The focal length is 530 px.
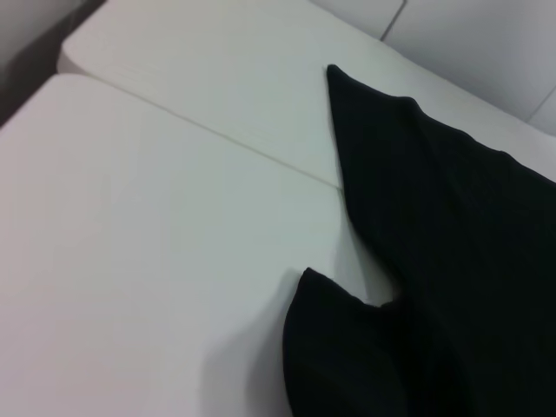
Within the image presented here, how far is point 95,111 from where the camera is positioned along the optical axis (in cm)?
34.9

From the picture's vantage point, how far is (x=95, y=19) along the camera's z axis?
450 mm

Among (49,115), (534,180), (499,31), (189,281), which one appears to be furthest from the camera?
(499,31)

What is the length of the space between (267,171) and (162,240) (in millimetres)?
132

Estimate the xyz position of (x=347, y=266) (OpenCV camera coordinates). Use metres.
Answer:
(0.050, 0.036, 0.351)

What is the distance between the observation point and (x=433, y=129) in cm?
64.7

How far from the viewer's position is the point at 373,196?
1.439 ft

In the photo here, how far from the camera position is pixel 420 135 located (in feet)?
2.007

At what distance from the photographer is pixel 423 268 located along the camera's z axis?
38.6 centimetres

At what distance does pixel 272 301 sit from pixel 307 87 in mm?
344

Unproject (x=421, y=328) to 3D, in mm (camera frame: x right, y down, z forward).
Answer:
(93, 73, 329)

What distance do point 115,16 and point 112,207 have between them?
26.0cm

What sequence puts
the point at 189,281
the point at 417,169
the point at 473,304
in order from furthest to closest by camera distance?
the point at 417,169, the point at 473,304, the point at 189,281

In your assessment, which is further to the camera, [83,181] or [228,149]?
[228,149]

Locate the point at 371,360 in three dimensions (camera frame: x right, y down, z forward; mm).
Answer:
(54, 81, 289)

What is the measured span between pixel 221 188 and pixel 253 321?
0.360 ft

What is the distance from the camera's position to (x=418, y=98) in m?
0.772

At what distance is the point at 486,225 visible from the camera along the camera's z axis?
507mm

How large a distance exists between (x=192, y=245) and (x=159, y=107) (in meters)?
0.144

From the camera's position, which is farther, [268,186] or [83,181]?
[268,186]

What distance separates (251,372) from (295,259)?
0.097 meters

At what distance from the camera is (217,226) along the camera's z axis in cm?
31.8

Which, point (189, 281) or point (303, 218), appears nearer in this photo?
point (189, 281)
